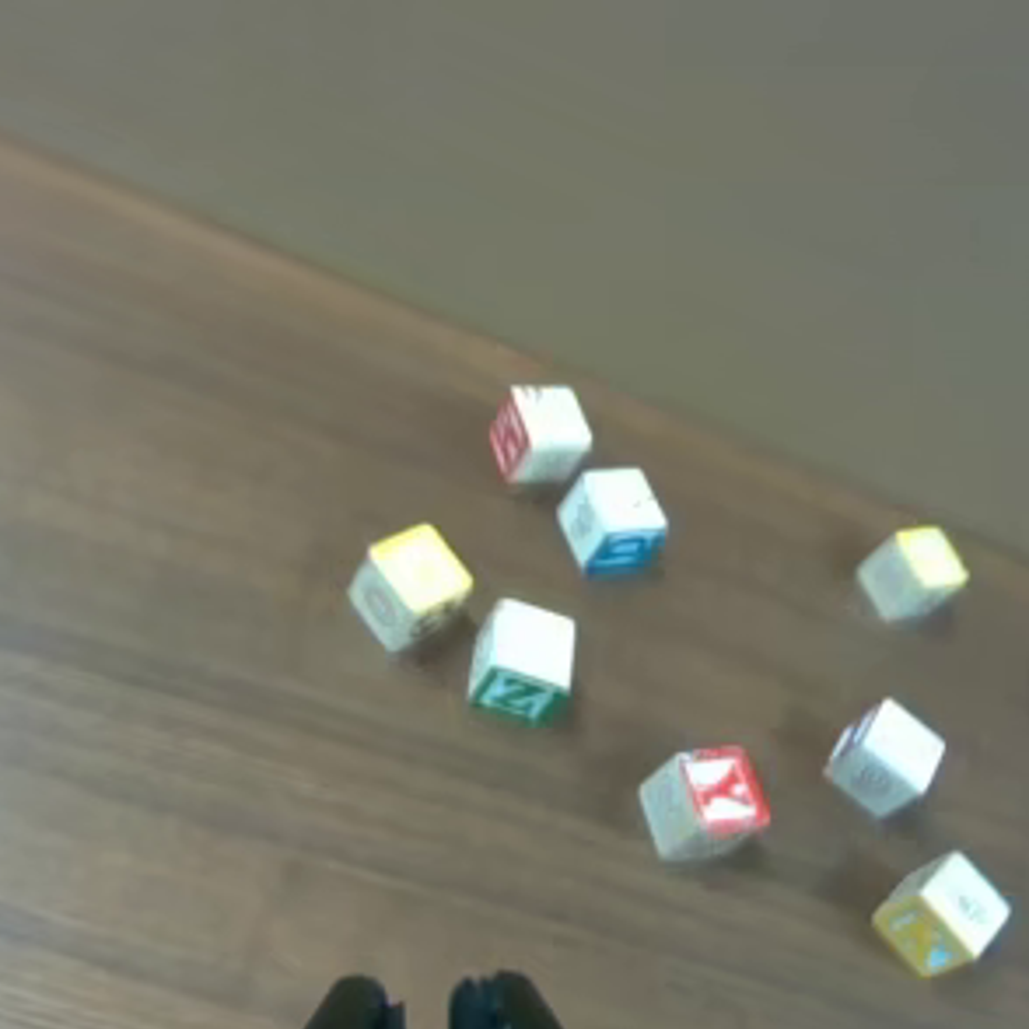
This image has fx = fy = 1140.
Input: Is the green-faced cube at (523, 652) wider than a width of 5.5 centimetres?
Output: Nope
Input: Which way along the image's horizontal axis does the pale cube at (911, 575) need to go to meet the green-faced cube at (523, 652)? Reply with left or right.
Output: Left
